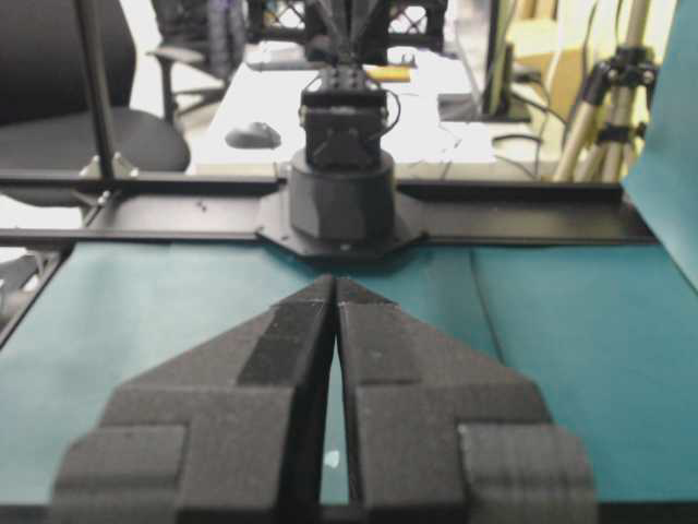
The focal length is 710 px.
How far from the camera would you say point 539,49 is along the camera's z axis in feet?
7.10

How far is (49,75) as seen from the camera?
1.77 meters

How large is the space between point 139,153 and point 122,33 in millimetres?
357

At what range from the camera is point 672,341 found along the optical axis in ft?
2.22

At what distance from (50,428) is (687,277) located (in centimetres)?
66.0

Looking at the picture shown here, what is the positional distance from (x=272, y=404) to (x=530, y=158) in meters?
1.40

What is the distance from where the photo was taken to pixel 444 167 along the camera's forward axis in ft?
4.28

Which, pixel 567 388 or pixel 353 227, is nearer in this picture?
pixel 567 388

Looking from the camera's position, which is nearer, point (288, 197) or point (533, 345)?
point (533, 345)

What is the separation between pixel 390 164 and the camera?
0.79 metres

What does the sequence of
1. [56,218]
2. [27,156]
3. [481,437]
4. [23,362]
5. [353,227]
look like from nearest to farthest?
[481,437] → [23,362] → [353,227] → [56,218] → [27,156]

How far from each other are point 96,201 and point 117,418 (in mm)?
903

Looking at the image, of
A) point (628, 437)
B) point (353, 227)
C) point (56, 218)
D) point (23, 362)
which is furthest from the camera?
point (56, 218)

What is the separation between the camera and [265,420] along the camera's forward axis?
83 millimetres

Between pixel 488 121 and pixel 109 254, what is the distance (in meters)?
1.03

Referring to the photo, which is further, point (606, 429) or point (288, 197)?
point (288, 197)

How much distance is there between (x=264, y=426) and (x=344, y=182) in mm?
684

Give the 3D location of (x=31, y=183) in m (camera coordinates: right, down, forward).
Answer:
(-0.418, -0.118, 0.944)

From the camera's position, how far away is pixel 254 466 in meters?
0.08

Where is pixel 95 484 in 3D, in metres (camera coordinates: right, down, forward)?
(-0.027, 0.023, 0.077)

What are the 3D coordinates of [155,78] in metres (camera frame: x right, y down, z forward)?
(-0.783, -0.804, 2.934)

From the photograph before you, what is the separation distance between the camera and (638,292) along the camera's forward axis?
75.7 centimetres

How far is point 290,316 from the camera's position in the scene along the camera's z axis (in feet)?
0.40
